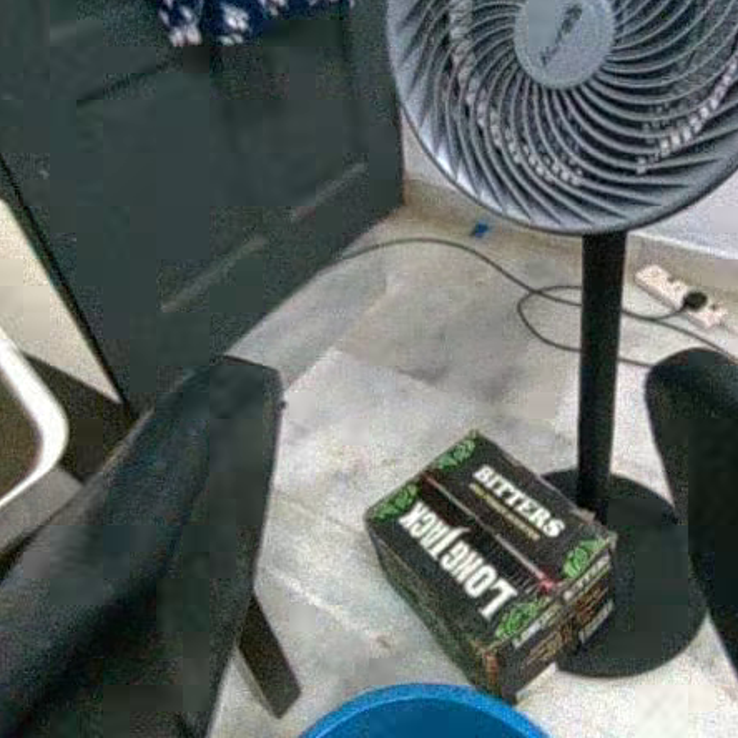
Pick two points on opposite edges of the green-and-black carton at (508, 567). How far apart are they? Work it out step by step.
Actual size ≈ 26.0 cm
Edge pixels: (427, 467), (576, 650)
Size in pixels = √((576 - 427)² + (650 - 467)²) = 236 px
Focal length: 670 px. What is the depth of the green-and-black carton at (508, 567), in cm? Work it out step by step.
Distance from the camera = focal length · actual size / size in pixels = 670 · 26.0 / 236 = 73.8 cm
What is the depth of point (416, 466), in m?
0.978
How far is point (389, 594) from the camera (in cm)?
84.4
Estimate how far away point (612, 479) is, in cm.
90.6
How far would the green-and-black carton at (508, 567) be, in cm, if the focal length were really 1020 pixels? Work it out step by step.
Distance from the camera = focal length · actual size / size in pixels = 1020 · 26.0 / 236 = 112.4 cm
